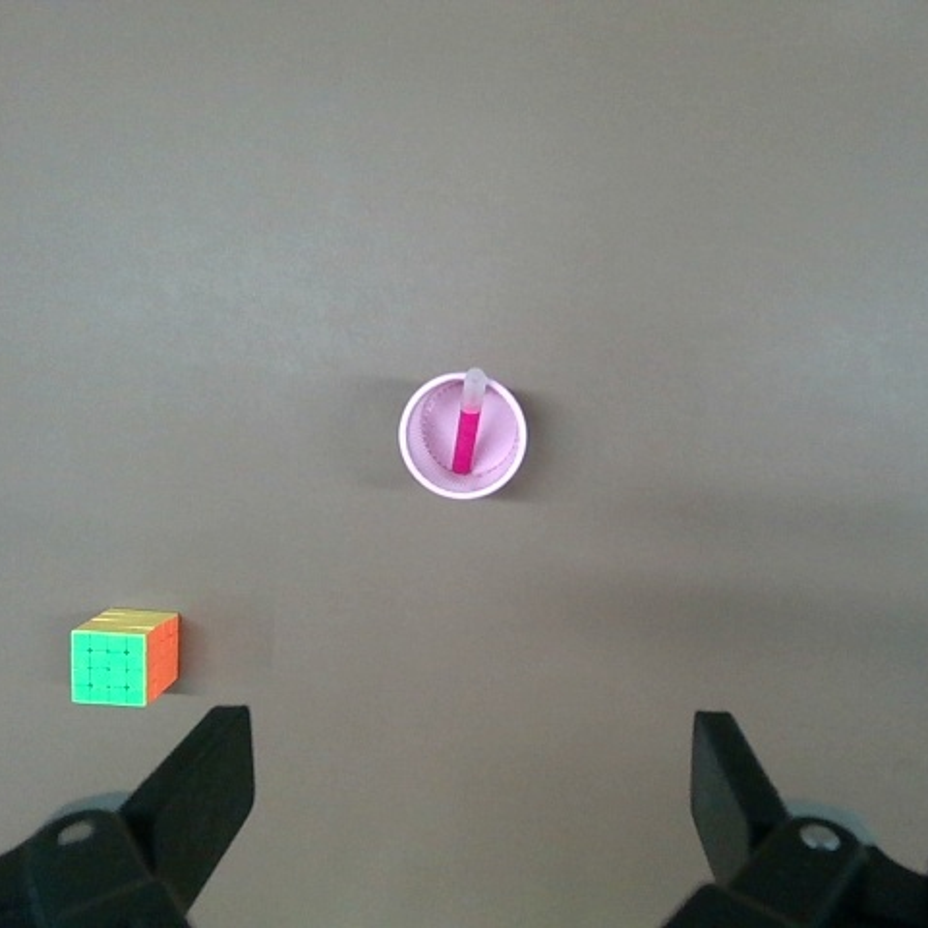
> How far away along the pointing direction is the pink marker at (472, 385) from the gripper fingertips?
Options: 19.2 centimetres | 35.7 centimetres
35.7 centimetres
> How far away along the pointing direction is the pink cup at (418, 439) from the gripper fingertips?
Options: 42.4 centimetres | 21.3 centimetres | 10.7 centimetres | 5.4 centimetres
42.4 centimetres
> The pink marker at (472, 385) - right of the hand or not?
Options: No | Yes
No
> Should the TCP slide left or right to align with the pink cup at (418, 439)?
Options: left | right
left
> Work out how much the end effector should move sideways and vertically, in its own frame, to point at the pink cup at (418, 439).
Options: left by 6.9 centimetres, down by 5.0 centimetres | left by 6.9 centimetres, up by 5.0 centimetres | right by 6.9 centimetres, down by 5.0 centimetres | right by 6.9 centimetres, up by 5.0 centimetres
left by 6.9 centimetres, up by 5.0 centimetres
